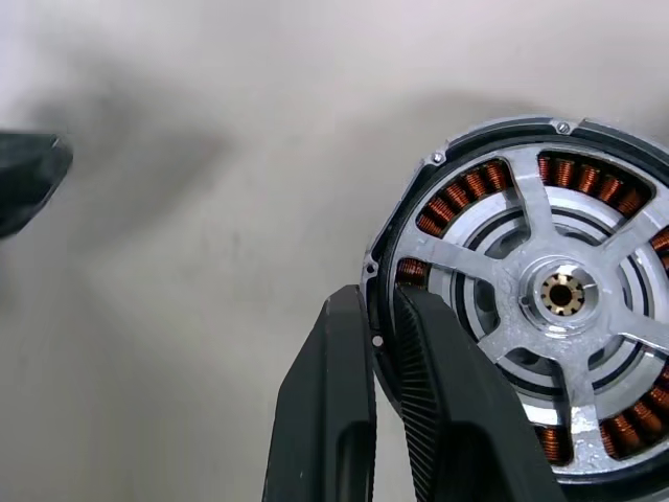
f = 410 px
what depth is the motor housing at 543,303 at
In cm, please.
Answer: 8.7
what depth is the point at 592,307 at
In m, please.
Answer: 0.088
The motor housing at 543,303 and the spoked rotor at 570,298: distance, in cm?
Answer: 0.7
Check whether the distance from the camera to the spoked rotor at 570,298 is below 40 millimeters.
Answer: Nope
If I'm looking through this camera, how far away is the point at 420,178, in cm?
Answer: 10.0
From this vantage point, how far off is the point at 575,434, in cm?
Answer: 8.4
